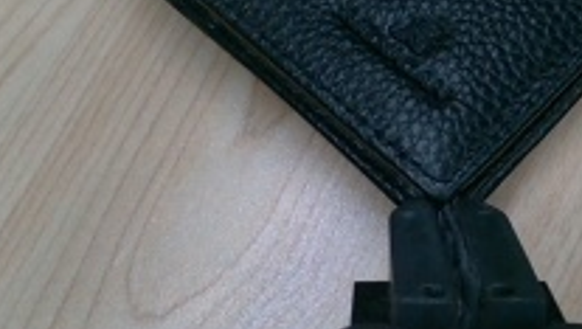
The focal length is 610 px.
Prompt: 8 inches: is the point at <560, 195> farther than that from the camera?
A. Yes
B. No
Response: B. No

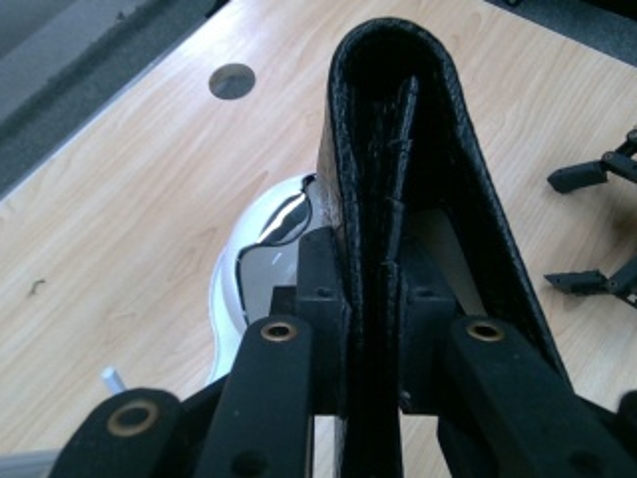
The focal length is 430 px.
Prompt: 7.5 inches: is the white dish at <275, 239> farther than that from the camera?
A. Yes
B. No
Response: A. Yes

